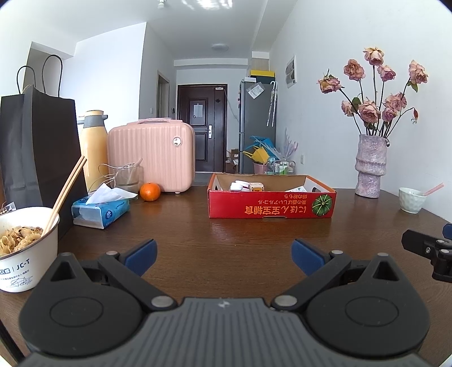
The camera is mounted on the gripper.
Prompt: When you look at this photo, can you tell me which of the two, the orange-edged cardboard box at [273, 201] or the blue tissue pack at [99, 216], is positioned farther away from the camera that took it?
Response: The orange-edged cardboard box.

Prompt: Grasp planning: width of the orange fruit at [149, 191]? A rough figure will do.
Response: 6 cm.

Prompt: What's the distance to the pink ribbed hard case at [163, 143] from the camera position? A rough figure will do.
Response: 64 cm.

Prompt: Could you estimate how far the orange fruit at [149, 191] is from the camera? A rough figure will do.
Response: 60 cm.

